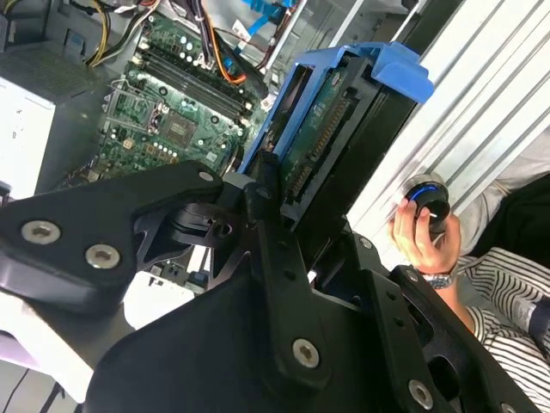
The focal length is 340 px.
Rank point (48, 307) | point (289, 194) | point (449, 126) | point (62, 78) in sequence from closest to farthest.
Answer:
point (48, 307), point (289, 194), point (62, 78), point (449, 126)

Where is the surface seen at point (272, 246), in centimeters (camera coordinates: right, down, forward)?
(0.0, 1.1, 8.8)

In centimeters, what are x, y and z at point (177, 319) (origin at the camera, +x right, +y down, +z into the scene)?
(-1.9, 2.2, 6.6)

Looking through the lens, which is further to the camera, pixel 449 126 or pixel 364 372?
pixel 449 126

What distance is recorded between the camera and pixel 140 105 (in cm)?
45.3

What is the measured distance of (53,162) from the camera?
1.227ft

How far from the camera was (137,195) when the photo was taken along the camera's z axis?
87 mm

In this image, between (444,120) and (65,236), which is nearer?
(65,236)

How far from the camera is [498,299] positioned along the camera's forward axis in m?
0.741

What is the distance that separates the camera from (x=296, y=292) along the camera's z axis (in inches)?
3.02

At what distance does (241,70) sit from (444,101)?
0.286 m

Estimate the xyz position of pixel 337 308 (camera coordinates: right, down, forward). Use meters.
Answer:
(0.017, 0.027, 0.089)

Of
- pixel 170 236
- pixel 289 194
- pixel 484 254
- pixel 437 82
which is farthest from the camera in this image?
pixel 484 254

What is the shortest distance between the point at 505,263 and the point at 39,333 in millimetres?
871

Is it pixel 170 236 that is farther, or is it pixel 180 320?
pixel 170 236

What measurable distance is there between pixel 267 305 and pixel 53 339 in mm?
40

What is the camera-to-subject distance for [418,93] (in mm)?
103

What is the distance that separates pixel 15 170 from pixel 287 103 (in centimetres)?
32.7

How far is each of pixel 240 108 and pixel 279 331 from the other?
0.411 meters

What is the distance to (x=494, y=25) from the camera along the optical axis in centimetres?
41.7

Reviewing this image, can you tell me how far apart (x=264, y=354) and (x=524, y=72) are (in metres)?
0.543

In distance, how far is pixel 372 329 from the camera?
0.271ft

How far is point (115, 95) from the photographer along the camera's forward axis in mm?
426
